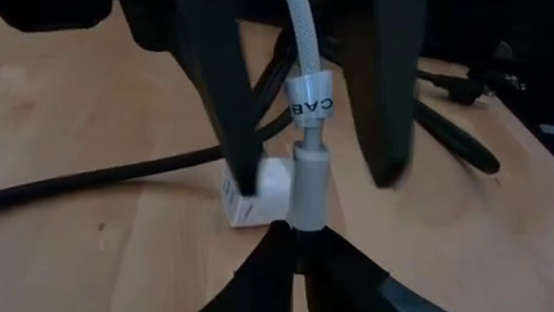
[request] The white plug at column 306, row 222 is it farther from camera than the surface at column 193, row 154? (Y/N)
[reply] N.
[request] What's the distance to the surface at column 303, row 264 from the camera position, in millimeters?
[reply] 91
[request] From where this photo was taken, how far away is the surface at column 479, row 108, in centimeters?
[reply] 47.3
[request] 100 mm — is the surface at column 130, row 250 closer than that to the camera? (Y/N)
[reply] N.
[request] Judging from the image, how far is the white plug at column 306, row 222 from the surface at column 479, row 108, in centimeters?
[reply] 44.2
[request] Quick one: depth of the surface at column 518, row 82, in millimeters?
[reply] 627
